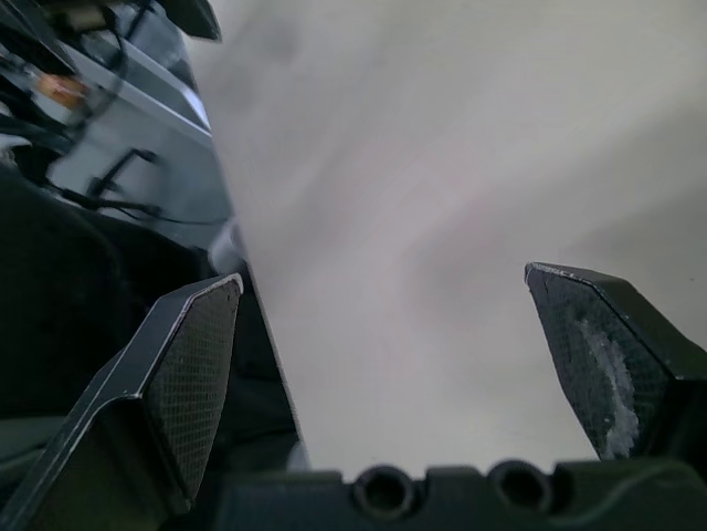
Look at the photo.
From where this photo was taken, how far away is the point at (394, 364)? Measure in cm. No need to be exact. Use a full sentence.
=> The point at (394, 364) sits 16cm from the camera.
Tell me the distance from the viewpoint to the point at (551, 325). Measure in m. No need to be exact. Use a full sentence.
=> From the lens, the point at (551, 325) is about 0.09m away.
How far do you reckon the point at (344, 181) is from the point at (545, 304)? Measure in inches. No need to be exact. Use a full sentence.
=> The real-world distance between the point at (344, 181) and the point at (545, 304) is approximately 5in.
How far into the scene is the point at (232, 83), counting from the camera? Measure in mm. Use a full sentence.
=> The estimated depth of the point at (232, 83) from the camera is 281mm.
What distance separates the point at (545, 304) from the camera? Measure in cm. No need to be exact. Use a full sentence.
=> Along the camera's viewing axis, the point at (545, 304) is 9cm out.
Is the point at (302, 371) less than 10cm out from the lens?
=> No
